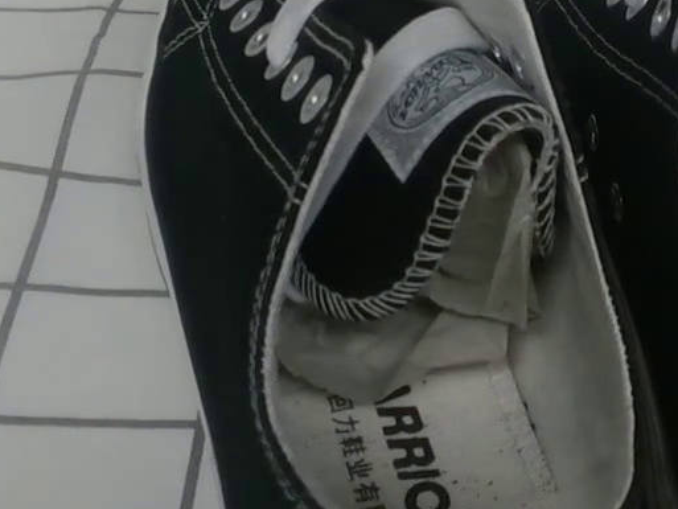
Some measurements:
the depth at the shoes located at (398, 310)? [mm] No need to be exact.
Answer: 237 millimetres
Ranking the spot at pixel (37, 79) and the spot at pixel (661, 64) by distance from the camera, which comes out farther?
Answer: The spot at pixel (37, 79)
Let me know the depth of the spot at pixel (590, 389). [mm] No need to be exact.
Answer: 219 millimetres
